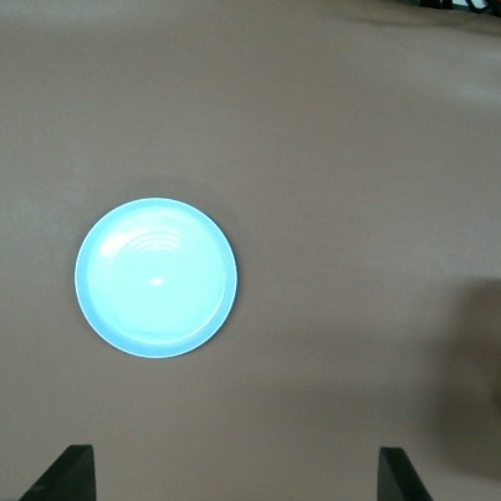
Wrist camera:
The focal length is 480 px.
The blue plate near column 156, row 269 is positioned to the gripper's left.
Measured along the approach axis, the fingertips are short of the blue plate by 40.9 centimeters.
